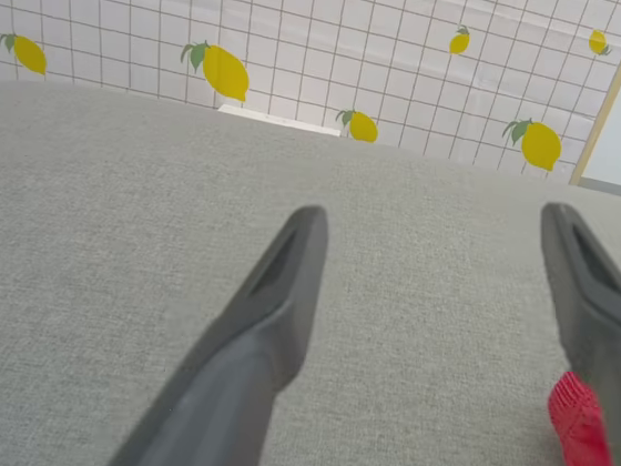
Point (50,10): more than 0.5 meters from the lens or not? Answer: Yep
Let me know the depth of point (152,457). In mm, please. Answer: 66 millimeters
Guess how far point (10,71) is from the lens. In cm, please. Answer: 102.6 centimeters
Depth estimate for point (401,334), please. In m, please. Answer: 0.278 meters
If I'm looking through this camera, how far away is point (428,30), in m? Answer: 0.860 meters
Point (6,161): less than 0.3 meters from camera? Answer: Nope
